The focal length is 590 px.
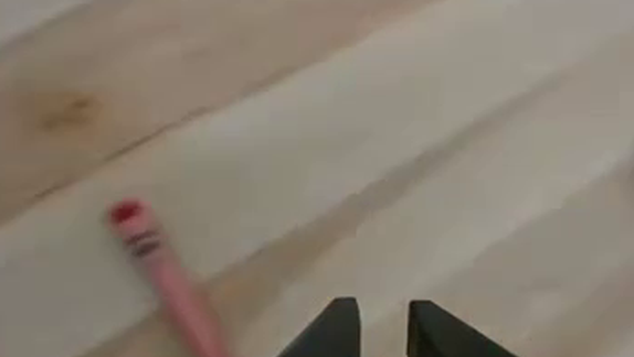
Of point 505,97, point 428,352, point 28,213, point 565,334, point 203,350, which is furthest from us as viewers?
point 565,334

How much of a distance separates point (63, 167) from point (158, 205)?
0.092 feet

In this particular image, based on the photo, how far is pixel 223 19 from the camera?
0.18 m

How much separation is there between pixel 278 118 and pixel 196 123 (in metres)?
0.03

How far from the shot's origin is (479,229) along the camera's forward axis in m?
0.22

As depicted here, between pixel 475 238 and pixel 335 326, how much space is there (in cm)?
13.9

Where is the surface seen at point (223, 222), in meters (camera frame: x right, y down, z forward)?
(-0.029, 0.014, 0.184)

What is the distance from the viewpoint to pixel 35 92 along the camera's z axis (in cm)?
16.3

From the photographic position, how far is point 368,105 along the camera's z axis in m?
0.20

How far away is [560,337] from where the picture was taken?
0.24 m

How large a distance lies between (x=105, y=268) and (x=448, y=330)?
0.12m

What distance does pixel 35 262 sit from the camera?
0.17m

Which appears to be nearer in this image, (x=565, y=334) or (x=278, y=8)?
(x=278, y=8)

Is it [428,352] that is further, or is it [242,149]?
[242,149]

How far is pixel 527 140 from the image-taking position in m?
0.22

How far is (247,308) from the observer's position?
0.625 feet

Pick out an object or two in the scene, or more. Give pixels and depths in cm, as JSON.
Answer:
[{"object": "pink crayon", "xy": [176, 293], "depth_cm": 18.1}]

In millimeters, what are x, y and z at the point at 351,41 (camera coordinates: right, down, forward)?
(11, -43, 191)
